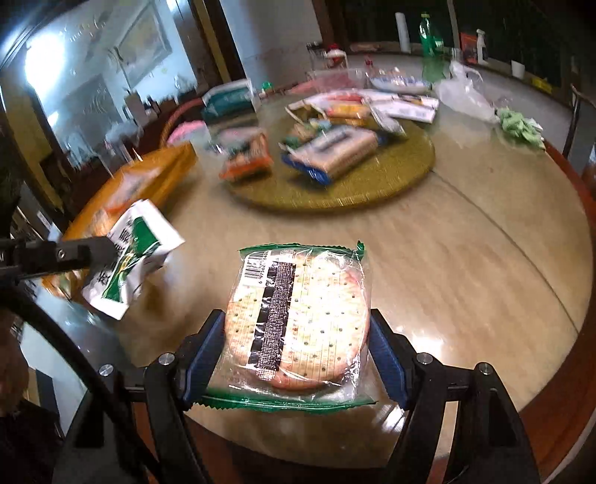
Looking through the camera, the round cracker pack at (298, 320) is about 0.097m away.
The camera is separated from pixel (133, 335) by 0.187m.
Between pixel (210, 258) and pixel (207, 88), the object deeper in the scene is pixel (207, 88).
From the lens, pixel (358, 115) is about 0.307m away.
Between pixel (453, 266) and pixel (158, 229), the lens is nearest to pixel (158, 229).
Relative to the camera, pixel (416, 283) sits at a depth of 0.163m.
